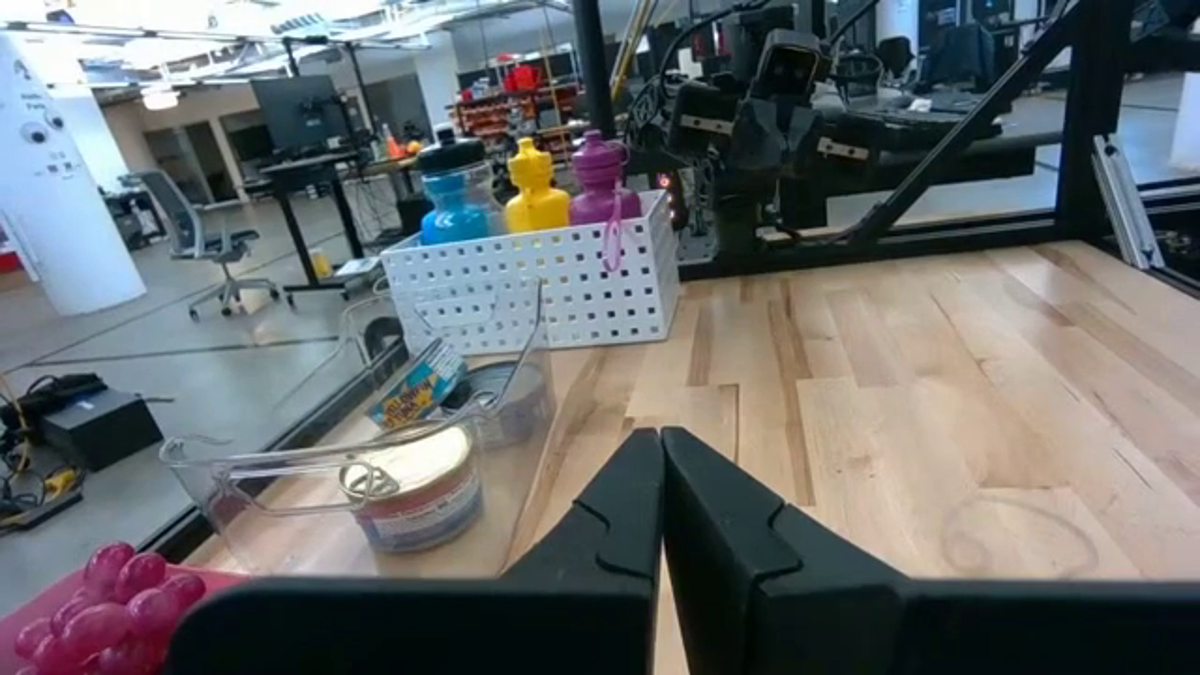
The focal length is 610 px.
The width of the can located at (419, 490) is 0.07m.
